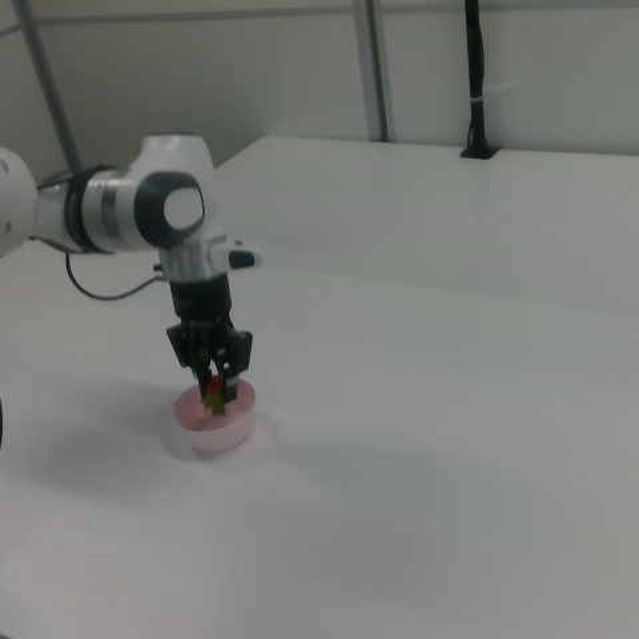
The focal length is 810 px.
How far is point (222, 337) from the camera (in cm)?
105.1
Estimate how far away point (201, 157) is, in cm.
98.8
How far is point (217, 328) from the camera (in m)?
1.048
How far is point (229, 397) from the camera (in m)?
1.085
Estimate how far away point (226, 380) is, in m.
1.077
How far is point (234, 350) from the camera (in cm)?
104.1
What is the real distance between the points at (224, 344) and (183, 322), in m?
0.068
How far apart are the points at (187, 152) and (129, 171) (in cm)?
8.0
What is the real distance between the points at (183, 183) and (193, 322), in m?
0.213
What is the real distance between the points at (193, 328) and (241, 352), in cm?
7.8
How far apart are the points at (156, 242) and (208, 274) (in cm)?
12.0
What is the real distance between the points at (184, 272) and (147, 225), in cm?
11.8
